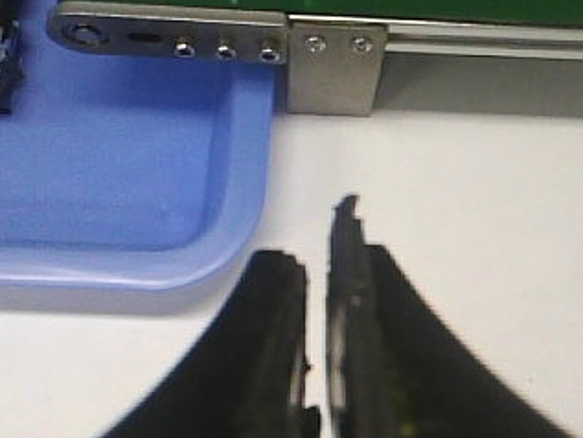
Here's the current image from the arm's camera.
does point [576, 330] sit further than 50 centimetres away from the lens
Return JSON.
Answer: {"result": false}
how far is point [422, 122] from point [111, 245] in real life
Answer in centimeters. Round it. Return JSON.
Answer: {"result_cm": 13}
How far is it from point [576, 330] over to point [219, 184]? Answer in centimeters. Round it. Return JSON.
Answer: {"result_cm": 14}
For this image, is point [111, 245] less than 50 centimetres away from the camera? Return JSON.
Answer: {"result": true}
Is point [512, 286] nearer the camera than point [342, 398], or is it the reverse? Return JSON.
Answer: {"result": "point [342, 398]"}
Measure point [512, 286] to point [37, 273], straight line. Answer in centimeters. Round it. Return JSON.
Answer: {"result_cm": 17}
Could you estimate how far point [37, 273] is from the camera? Answer in centimeters. Round it. Return JSON.
Answer: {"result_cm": 31}
